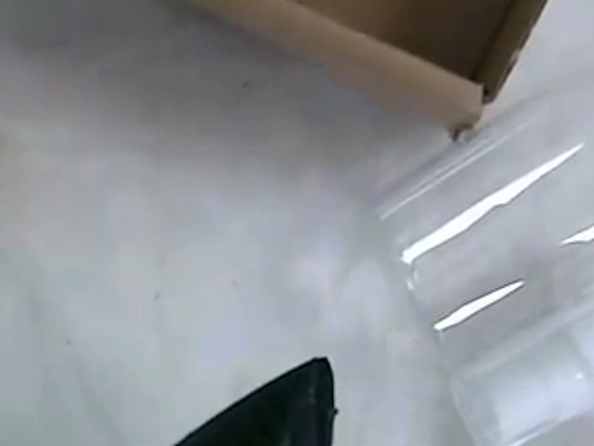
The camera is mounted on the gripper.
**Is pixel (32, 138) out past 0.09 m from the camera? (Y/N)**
Y

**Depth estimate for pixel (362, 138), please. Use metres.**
Its depth is about 0.184 m.

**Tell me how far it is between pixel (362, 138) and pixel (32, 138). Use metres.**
Roughly 0.074 m.

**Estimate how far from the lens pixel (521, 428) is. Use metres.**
The camera is 0.171 m from pixel (521, 428).

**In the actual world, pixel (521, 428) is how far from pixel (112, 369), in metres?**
The distance is about 0.093 m.

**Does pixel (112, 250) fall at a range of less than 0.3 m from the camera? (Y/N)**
Y

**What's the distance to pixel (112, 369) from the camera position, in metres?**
Approximately 0.194 m.

